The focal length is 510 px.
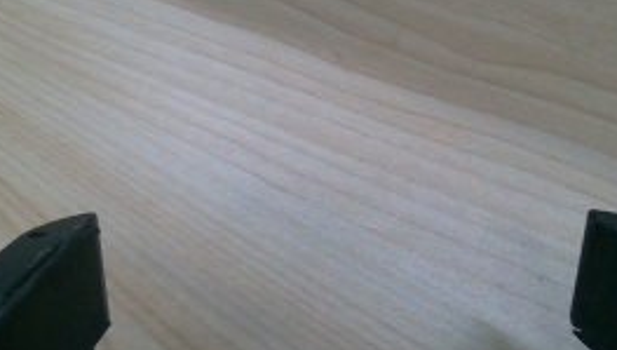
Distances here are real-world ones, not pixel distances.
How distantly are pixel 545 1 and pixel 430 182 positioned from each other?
0.267 feet

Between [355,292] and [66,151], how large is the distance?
0.09 meters

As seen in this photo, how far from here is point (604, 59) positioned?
156mm

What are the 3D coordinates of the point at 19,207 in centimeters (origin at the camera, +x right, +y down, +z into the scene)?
(-7.6, 0.9, 13.0)

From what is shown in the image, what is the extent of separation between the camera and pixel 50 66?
0.510 feet

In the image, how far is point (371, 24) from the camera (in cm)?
16.4

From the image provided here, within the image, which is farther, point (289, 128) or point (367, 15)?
point (367, 15)

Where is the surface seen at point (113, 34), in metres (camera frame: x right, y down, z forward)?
(-0.063, -0.045, 0.163)

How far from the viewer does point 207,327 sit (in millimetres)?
115

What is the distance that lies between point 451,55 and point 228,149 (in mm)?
74

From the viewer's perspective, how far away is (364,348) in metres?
0.11

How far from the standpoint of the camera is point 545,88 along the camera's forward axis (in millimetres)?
151

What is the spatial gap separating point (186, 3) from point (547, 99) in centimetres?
11.7

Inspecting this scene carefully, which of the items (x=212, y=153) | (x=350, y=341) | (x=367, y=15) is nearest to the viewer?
(x=350, y=341)

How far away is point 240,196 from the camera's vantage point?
133 millimetres

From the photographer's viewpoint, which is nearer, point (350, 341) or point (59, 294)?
point (59, 294)

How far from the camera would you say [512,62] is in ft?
0.51

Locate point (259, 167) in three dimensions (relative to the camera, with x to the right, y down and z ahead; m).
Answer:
(-0.013, -0.002, 0.137)

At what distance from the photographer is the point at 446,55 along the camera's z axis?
0.516 feet

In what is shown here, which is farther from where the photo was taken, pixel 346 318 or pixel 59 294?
pixel 346 318

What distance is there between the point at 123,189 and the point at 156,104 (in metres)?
0.03

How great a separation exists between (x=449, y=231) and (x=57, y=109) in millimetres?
115

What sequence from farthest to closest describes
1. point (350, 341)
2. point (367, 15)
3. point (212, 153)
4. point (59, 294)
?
point (367, 15) > point (212, 153) > point (350, 341) > point (59, 294)
